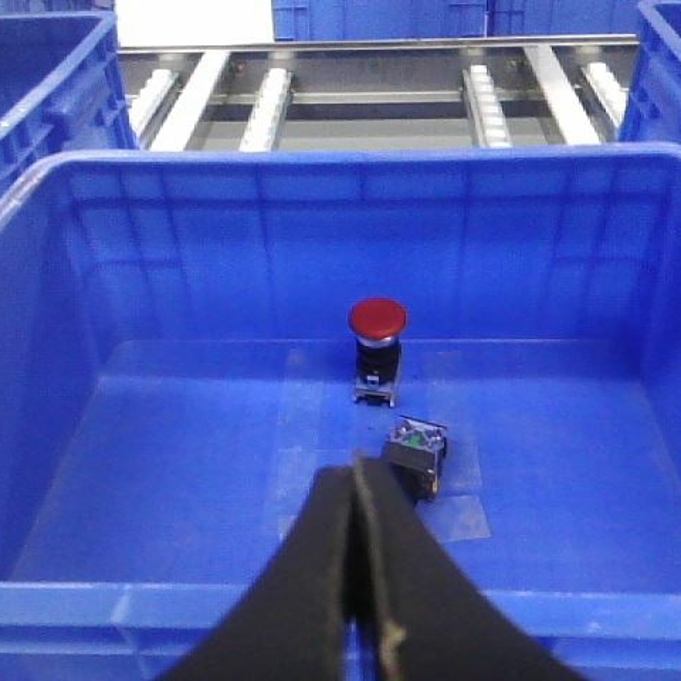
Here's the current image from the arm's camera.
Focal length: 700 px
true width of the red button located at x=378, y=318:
37 millimeters
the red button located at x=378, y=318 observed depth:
459 millimeters
